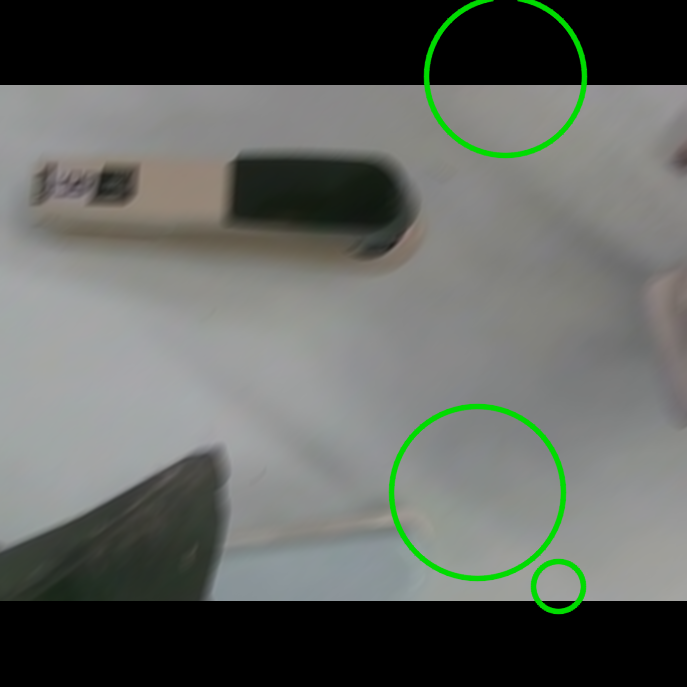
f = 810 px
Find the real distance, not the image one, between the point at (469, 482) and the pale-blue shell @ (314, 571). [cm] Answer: 7.7 centimeters
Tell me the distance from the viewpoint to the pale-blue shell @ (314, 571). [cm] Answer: 30.2 centimeters
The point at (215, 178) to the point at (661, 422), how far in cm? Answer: 20.9 centimeters
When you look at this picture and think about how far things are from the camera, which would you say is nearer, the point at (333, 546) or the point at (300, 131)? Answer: the point at (333, 546)
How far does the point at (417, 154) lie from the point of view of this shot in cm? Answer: 34.8 centimeters
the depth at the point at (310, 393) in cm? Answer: 34.3 centimeters
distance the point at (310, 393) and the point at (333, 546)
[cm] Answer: 6.8 centimeters
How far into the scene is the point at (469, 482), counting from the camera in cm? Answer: 33.8 centimeters
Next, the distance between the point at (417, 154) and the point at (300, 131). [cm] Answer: 5.1 centimeters
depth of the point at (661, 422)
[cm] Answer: 33.6 centimeters
